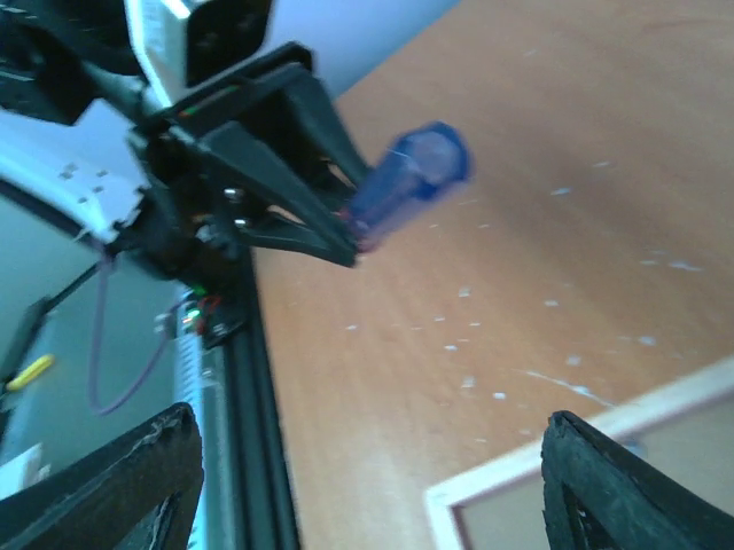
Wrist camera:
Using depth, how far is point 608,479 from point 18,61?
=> Looks like 0.318 metres.
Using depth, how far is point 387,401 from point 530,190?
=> Looks like 0.225 metres.
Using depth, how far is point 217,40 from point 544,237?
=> Looks like 0.293 metres.
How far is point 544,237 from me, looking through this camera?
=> That's 0.369 metres.
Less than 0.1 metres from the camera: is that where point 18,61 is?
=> Nope.
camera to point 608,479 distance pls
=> It's roughly 0.069 metres from the lens.
